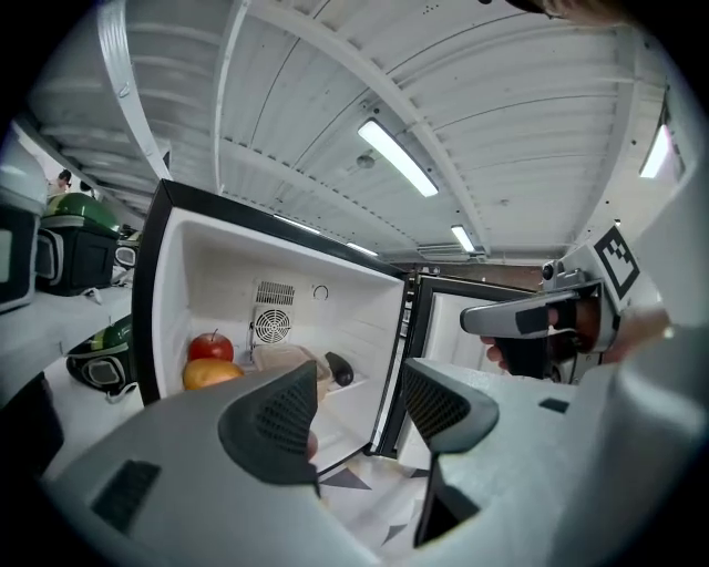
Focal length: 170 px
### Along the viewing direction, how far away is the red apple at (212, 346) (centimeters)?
21.8 cm.

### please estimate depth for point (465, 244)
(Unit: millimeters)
3108 mm.

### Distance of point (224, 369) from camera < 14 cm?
No.

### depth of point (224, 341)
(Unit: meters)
0.245 m.

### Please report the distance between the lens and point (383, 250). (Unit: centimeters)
557.0 cm.

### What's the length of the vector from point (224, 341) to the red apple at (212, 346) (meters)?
0.027 m.

